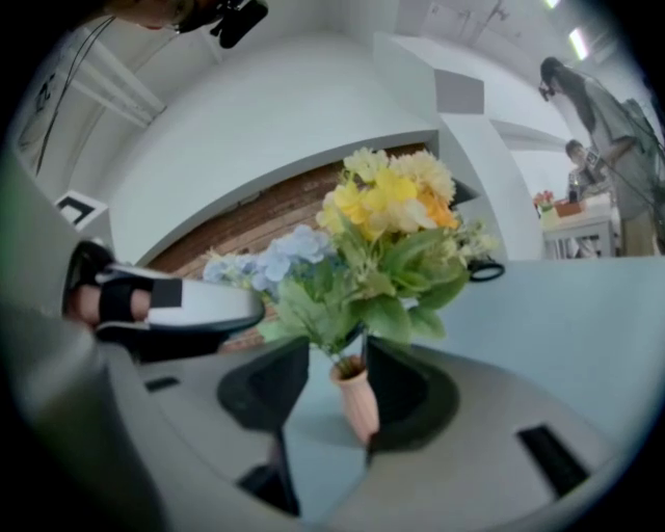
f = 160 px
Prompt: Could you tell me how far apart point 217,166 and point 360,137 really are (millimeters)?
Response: 639

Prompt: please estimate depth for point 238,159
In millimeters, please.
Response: 543

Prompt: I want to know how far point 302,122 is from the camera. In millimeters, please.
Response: 548

